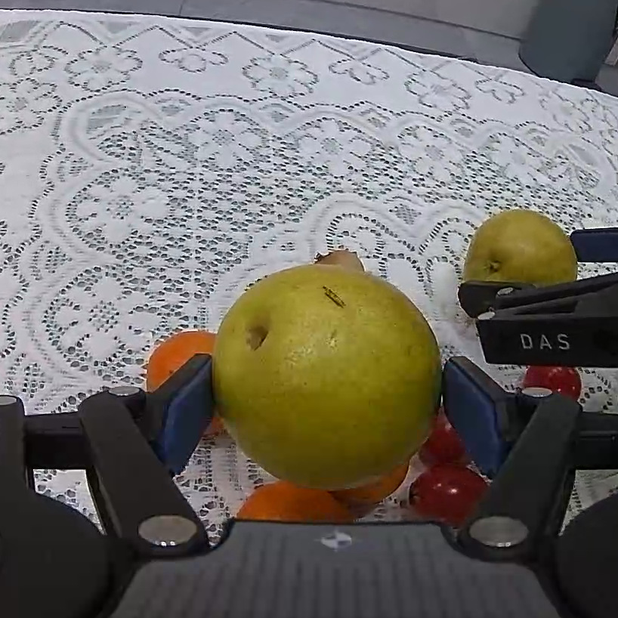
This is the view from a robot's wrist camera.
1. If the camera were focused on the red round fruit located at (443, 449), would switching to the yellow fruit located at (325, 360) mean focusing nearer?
yes
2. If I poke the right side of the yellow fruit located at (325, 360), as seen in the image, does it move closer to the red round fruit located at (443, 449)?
no
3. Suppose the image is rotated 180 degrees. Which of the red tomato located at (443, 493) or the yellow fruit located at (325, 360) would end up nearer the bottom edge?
the yellow fruit
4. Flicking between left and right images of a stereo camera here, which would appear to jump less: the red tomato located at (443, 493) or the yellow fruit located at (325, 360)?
the red tomato
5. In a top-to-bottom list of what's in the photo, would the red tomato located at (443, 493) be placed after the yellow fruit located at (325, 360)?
yes
